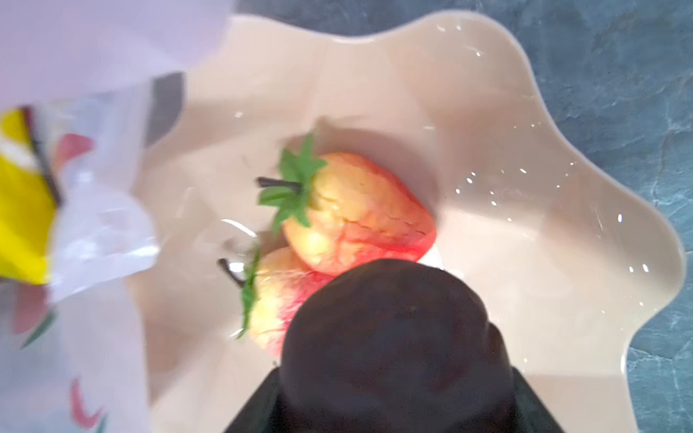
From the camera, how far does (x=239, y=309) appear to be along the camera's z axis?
0.22 meters

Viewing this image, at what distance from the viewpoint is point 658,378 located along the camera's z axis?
188 mm

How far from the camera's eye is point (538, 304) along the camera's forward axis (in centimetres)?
16.7

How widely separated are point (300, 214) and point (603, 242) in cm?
12.1

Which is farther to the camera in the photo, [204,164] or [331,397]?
[204,164]

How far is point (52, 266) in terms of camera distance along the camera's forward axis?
0.12 metres

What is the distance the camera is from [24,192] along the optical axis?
0.810 ft

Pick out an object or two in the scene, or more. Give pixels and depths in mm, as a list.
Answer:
- dark brown-purple fruit (389, 362): 76 mm
- bowl (565, 236): 143 mm

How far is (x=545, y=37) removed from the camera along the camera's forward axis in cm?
16.0

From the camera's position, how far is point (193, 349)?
214 mm

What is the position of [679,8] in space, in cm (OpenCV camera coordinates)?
(15.5, -9.1, 14.1)

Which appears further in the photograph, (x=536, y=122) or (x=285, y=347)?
(x=536, y=122)

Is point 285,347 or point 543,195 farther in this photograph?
point 543,195

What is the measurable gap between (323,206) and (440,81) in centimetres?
6.7

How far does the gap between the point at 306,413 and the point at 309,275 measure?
100 millimetres

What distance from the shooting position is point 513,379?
0.276 ft

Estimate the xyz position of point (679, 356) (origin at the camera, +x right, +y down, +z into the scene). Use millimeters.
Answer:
(183, 73, 181)

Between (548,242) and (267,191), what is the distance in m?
0.13
